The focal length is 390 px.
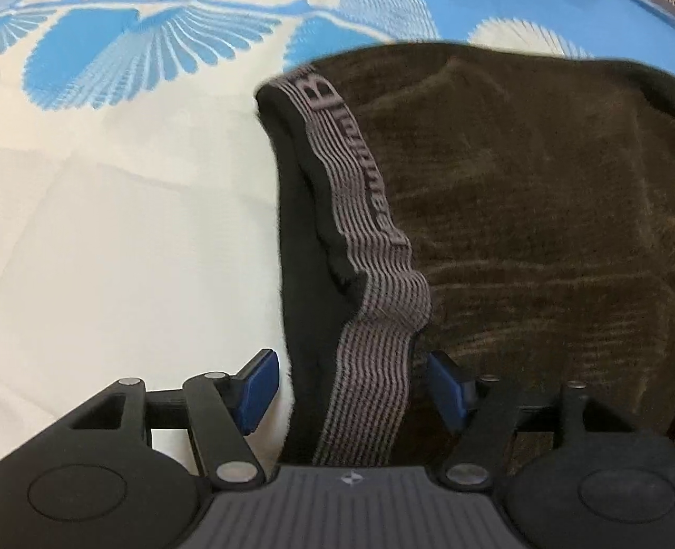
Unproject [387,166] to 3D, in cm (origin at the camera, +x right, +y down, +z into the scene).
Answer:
(2.9, -6.3, 22.5)

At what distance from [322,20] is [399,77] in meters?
0.127

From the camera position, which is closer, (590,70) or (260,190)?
(260,190)

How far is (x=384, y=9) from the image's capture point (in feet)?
1.113

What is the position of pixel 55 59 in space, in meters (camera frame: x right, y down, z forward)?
(-0.284, -0.208, 0.274)

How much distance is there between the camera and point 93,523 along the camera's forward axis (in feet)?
0.139

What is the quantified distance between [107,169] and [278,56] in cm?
16.3

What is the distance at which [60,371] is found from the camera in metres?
0.178

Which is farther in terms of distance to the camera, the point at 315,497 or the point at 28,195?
the point at 28,195

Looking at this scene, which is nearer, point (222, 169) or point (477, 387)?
point (477, 387)

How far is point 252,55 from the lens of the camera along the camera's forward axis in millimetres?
286

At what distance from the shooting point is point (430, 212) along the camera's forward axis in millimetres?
213

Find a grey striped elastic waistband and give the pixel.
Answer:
[366, 249]

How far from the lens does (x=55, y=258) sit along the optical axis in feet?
0.664

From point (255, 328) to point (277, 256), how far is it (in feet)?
0.140

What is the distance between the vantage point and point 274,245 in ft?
0.731

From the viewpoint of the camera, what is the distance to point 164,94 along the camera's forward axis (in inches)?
10.27

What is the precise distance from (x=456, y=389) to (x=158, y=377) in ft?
0.500
